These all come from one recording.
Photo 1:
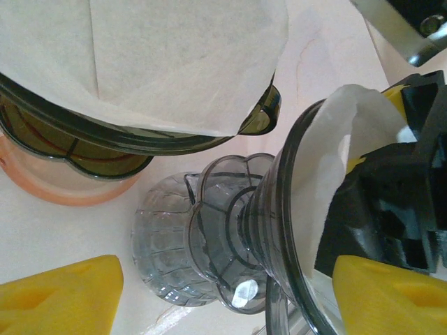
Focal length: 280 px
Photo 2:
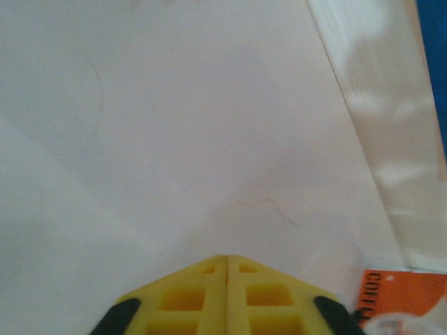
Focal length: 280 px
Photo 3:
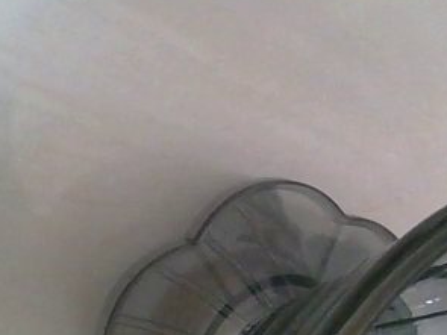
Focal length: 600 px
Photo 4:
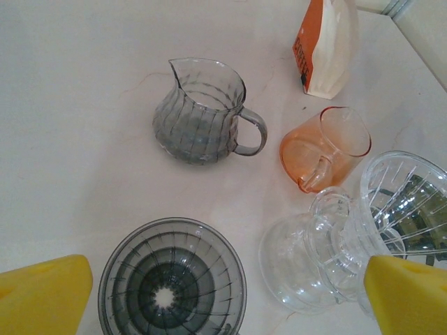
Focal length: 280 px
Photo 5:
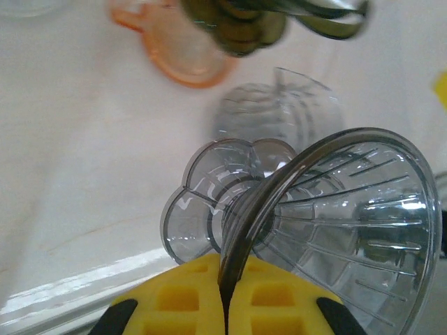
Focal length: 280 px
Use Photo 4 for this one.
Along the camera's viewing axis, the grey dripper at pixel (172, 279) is 25.8 cm out.
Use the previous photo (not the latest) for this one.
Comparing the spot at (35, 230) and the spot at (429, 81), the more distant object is the spot at (429, 81).
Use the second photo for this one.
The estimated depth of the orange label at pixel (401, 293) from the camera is 43.8 cm.
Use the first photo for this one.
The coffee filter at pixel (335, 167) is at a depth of 9.0 cm.
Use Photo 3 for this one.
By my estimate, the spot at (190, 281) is 15.2 cm from the camera.
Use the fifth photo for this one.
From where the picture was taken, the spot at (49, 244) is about 21.2 cm away.
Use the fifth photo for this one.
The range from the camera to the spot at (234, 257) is 7.3 cm.
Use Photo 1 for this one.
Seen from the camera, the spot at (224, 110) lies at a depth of 8.3 cm.
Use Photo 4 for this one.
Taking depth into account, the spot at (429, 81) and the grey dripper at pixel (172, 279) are 74.8 cm apart.
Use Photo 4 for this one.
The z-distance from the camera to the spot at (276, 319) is 28.5 cm.
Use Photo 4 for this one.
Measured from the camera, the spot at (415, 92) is 60.7 cm away.
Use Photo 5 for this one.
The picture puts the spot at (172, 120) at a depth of 26.4 cm.
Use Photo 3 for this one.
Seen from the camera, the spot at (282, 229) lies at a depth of 16.2 cm.
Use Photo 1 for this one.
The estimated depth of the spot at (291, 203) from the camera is 9.0 cm.
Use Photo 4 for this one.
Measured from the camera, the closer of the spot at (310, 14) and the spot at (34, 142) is the spot at (34, 142).
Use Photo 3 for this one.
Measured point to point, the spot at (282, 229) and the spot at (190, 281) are 2.9 cm apart.
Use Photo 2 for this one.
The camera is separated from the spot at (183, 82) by 22.9 cm.
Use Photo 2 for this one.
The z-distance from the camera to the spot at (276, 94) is 33.6 cm.
